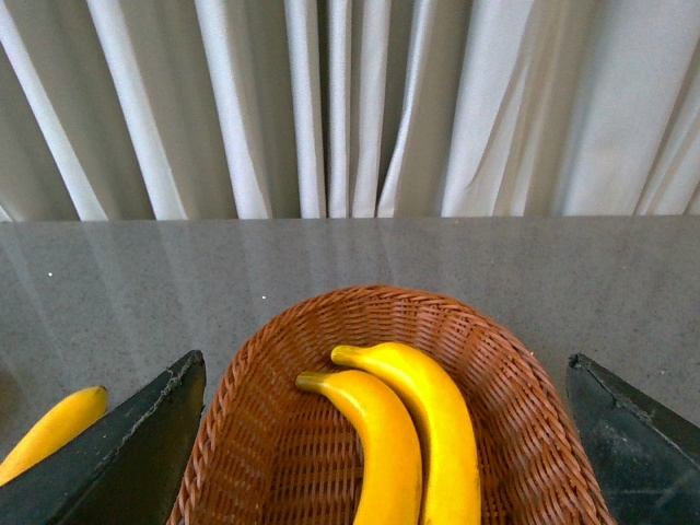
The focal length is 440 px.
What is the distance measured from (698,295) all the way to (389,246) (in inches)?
14.52

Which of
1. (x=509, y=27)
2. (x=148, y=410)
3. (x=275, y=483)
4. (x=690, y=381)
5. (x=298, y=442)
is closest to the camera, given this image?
(x=148, y=410)

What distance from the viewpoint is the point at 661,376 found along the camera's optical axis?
39.8 cm

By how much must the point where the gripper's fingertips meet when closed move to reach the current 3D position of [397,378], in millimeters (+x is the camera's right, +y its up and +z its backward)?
(29, -64, -238)

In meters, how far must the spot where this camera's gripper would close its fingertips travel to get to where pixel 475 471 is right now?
0.211

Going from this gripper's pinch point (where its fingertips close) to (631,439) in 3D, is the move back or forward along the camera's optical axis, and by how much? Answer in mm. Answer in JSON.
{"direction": "back", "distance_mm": 21}

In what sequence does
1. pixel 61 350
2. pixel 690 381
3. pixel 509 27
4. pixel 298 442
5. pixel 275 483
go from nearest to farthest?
1. pixel 275 483
2. pixel 298 442
3. pixel 690 381
4. pixel 61 350
5. pixel 509 27

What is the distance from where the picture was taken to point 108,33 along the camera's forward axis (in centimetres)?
52.6

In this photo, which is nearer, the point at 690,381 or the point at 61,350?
the point at 690,381

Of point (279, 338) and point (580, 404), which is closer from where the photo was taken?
point (580, 404)

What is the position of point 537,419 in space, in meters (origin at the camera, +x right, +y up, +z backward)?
(0.129, -0.104, -0.297)

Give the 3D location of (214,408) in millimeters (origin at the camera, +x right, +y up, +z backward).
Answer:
(-93, -97, -299)

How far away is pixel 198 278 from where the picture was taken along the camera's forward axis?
0.548 metres

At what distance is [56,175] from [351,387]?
0.620 metres

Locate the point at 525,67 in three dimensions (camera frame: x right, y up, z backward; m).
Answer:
(0.206, 0.236, -0.508)

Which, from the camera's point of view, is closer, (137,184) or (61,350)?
(61,350)

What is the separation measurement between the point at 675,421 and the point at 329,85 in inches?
22.04

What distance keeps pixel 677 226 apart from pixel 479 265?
13.20 inches

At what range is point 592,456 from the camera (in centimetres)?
9.0

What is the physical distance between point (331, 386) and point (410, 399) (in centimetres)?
6.2

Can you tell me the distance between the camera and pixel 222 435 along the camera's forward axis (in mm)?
286

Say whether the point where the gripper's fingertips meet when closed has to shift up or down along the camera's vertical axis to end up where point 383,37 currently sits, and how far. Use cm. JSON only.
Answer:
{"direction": "up", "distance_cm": 29.6}

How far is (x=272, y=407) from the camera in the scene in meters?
0.345

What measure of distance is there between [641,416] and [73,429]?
14.77 inches

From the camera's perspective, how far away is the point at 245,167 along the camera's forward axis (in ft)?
2.080

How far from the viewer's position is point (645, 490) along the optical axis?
0.077m

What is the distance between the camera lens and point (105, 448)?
0.067 meters
